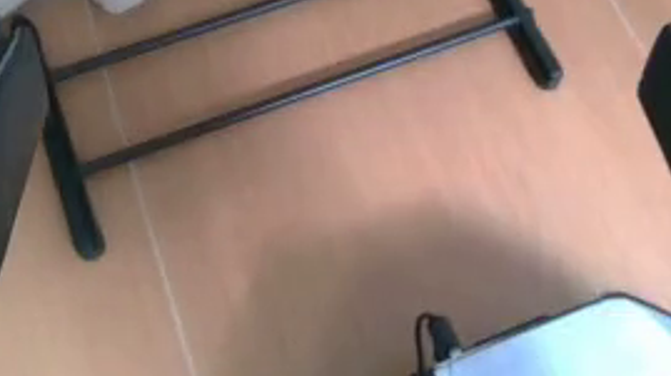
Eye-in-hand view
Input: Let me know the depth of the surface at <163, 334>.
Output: 115.0 cm or so.
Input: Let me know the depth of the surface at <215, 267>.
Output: 118.5 cm or so.
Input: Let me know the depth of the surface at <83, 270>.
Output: 116.9 cm or so.
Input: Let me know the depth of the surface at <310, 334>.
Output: 116.5 cm or so.
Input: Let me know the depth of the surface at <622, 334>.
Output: 93.8 cm or so.
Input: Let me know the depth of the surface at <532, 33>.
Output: 130.7 cm or so.
